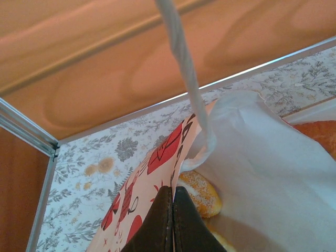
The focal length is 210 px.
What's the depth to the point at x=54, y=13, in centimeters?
Depth: 36.6 cm.
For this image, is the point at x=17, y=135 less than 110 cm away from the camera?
yes
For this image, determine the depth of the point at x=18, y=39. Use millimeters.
Close to 388 mm.
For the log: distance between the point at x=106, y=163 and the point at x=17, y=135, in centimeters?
approx 26.1 cm
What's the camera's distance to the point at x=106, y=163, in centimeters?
46.9 cm.
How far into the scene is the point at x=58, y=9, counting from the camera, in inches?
Roughly 14.3 in from the viewpoint.
